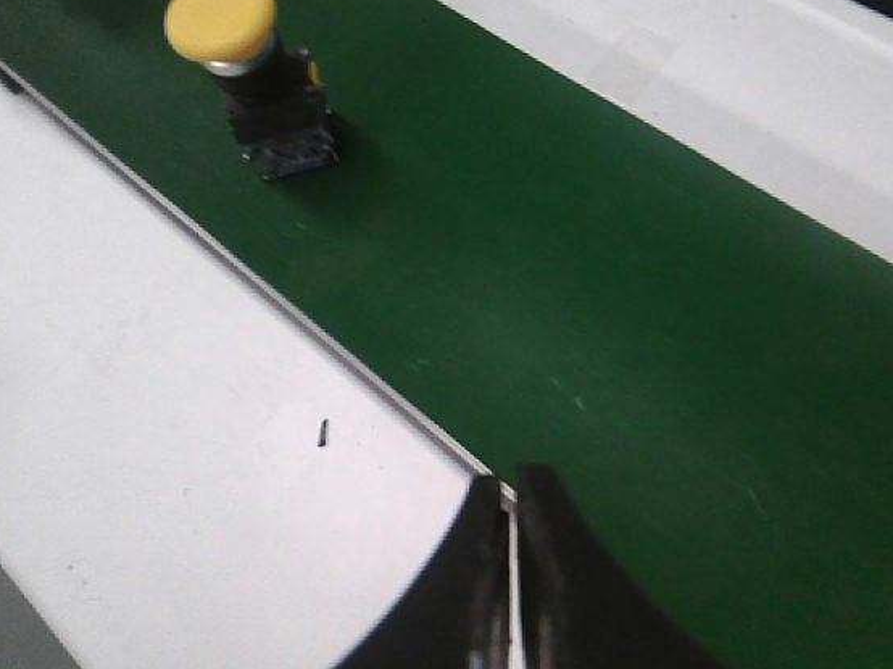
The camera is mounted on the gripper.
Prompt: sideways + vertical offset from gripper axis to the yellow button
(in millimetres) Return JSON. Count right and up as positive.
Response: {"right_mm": -98, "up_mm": 70}

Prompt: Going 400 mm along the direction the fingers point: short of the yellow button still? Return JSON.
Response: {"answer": false}

